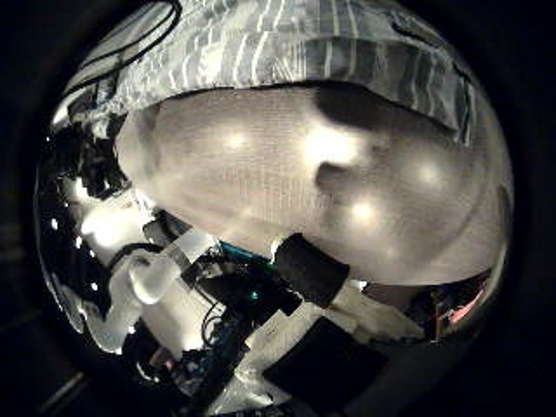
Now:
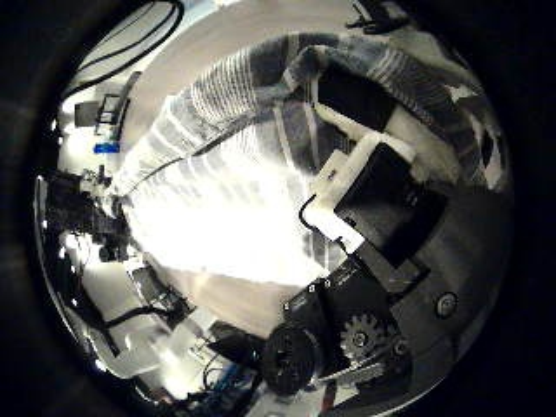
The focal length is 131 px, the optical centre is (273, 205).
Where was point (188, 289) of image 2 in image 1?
[165, 192]
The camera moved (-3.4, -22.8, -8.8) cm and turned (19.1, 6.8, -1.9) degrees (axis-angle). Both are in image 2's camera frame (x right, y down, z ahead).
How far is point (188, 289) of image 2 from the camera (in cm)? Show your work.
In image 1: (165, 192)
Lens distortion: too large to triangulate
Depth ≈ 33.0 cm
